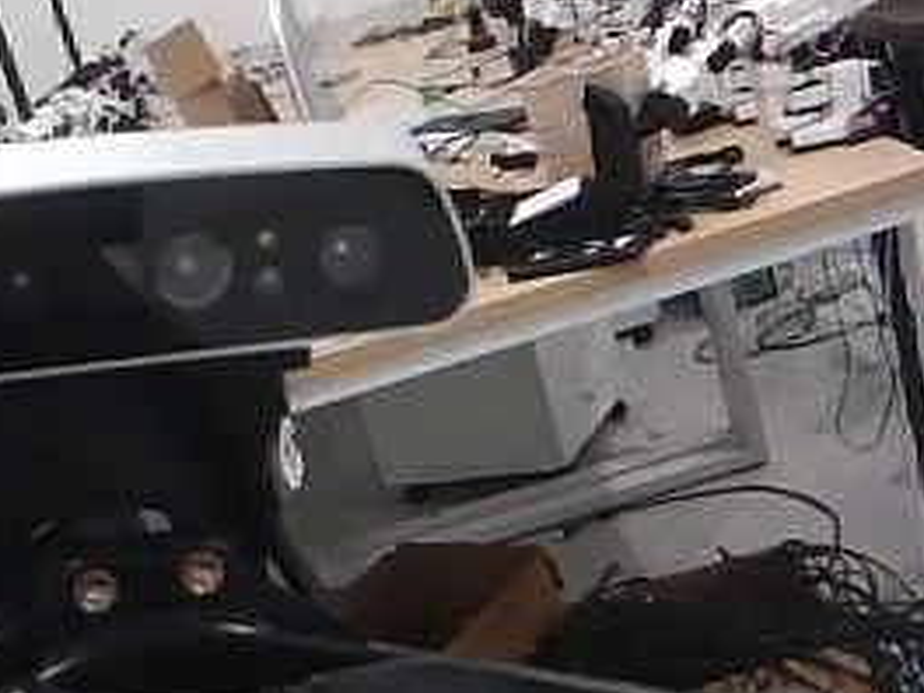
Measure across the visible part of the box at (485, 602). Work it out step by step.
Real size ~ 31.1 cm
Edge pixels: (348, 602), (561, 602)
Size in the image = 561 - 348 = 213 px
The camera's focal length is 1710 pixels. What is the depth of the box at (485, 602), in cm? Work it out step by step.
Depth = focal length * real size / size in the image = 1710 * 31.1 / 213 = 249.7 cm
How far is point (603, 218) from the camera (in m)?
1.838
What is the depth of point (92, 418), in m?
0.216
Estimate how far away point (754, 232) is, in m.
1.744
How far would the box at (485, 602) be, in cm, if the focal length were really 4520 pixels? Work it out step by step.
Depth = focal length * real size / size in the image = 4520 * 31.1 / 213 = 660.0 cm
